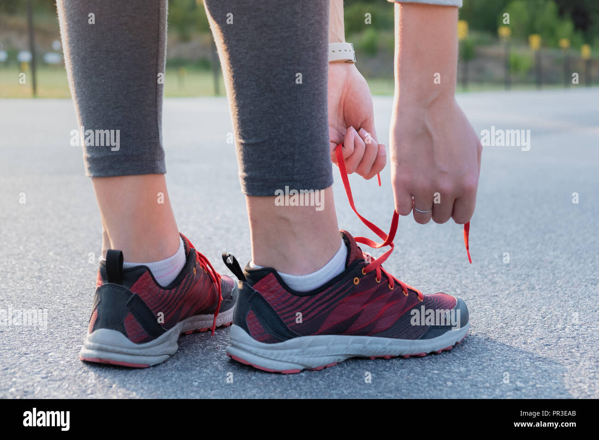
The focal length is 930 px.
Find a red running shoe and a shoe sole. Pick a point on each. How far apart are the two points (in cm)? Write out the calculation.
Red running shoe: at (339, 313), depth: about 105.7 cm
Shoe sole: at (331, 350), depth: about 104.9 cm
Difference across the image: about 4.2 cm
Depth difference = 105.7 - 104.9 = 0.8 cm
Straight-line distance = sqrt(difference across the image^2 + depth difference^2) = sqrt(4.2^2 + 0.8^2) = 4.3 cm
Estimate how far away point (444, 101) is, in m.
0.986
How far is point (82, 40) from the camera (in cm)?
103.3
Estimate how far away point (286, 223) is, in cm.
101.2
